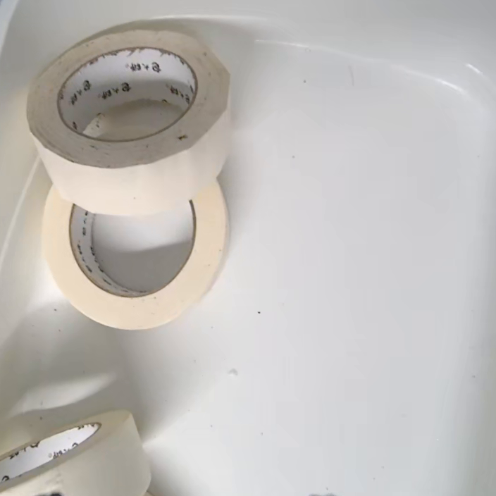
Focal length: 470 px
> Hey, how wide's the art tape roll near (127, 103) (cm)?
11.3 cm.
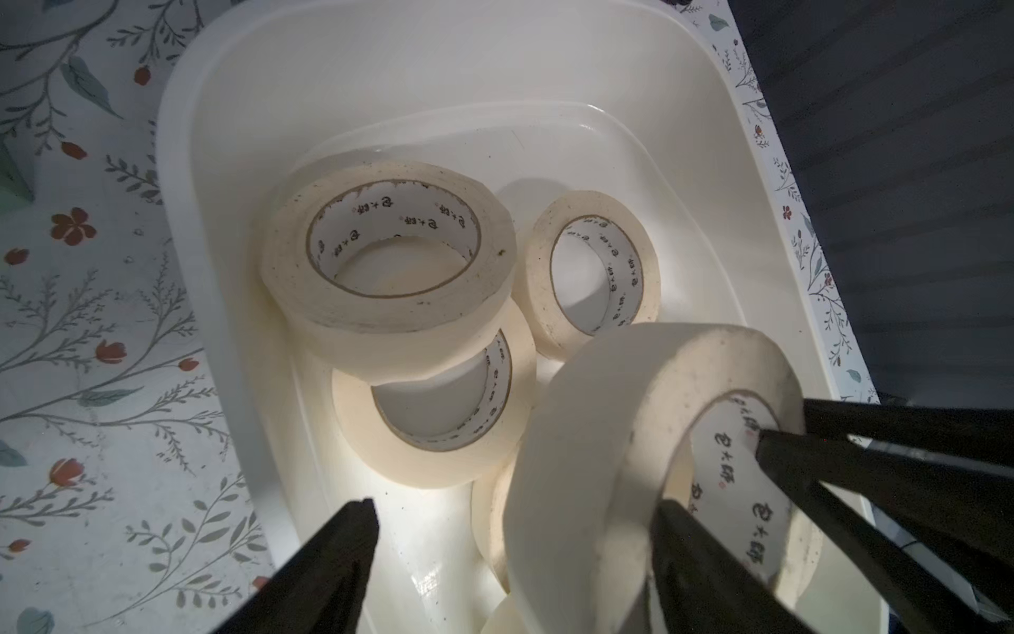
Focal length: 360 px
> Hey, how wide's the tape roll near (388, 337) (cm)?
11.5 cm.
